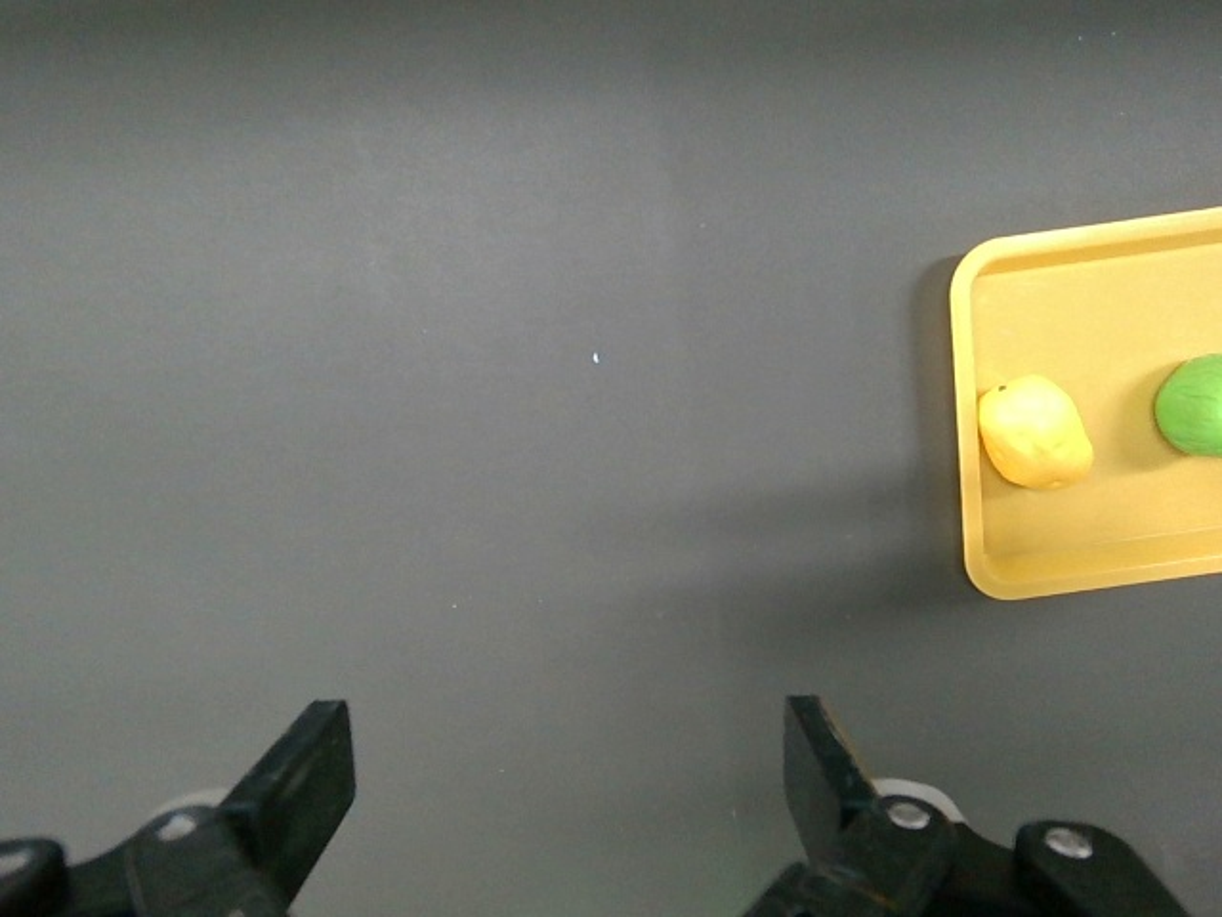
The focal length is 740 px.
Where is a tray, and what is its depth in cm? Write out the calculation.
Pixel: (970, 497)
Edges: (1082, 228), (1103, 587)
Span in pixels = sqrt((1103 - 1082)^2 + (587 - 228)^2) = 360 px
Actual span: about 26.5 cm
Distance = focal length * actual span / span in pixels = 740 * 26.5 / 360 = 54.5 cm
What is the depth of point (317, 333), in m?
0.539
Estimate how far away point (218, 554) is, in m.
0.567
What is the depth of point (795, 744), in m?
0.140
